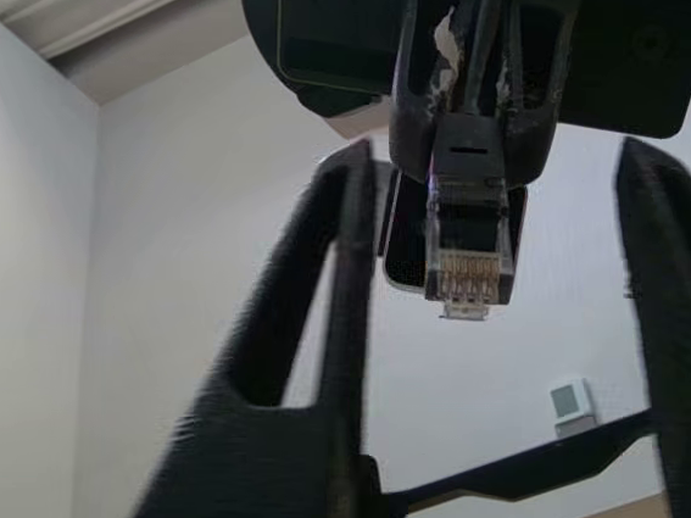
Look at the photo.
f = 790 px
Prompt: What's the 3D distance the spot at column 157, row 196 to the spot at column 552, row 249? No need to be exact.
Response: 57in.

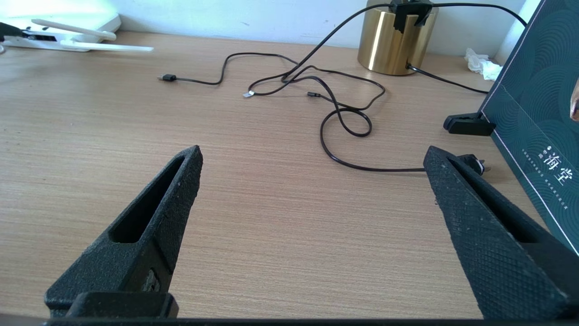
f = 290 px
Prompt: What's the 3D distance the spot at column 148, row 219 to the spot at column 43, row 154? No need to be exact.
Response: 15in.

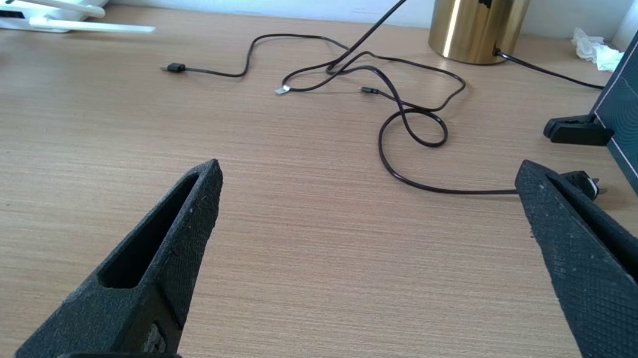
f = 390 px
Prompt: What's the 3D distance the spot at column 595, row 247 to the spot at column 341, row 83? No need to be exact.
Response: 17in.

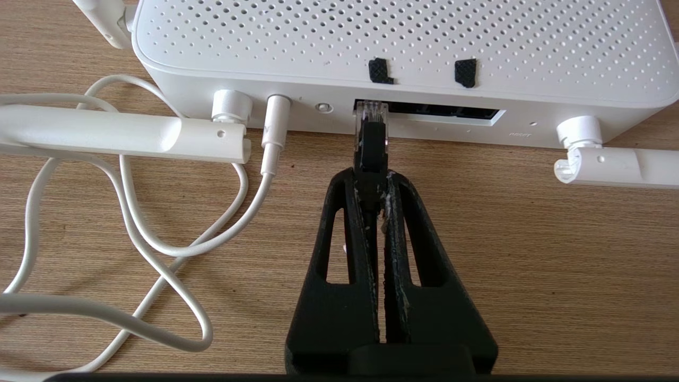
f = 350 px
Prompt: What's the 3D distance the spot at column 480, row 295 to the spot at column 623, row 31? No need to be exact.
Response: 4in.

